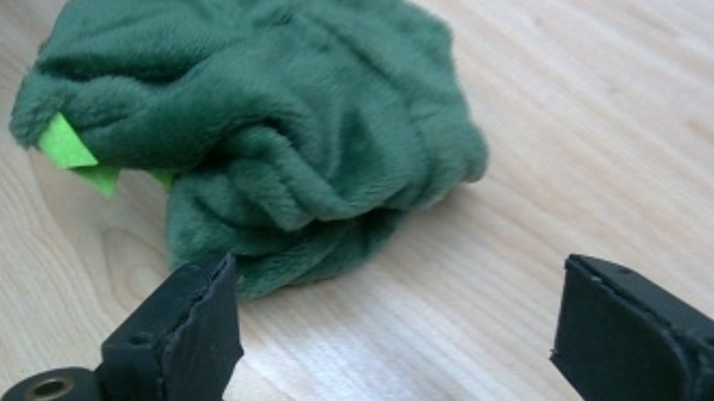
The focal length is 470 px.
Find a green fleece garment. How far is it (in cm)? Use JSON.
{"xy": [279, 95], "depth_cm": 12.0}
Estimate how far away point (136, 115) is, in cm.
12.4
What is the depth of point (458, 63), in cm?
22.5
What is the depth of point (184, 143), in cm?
12.2
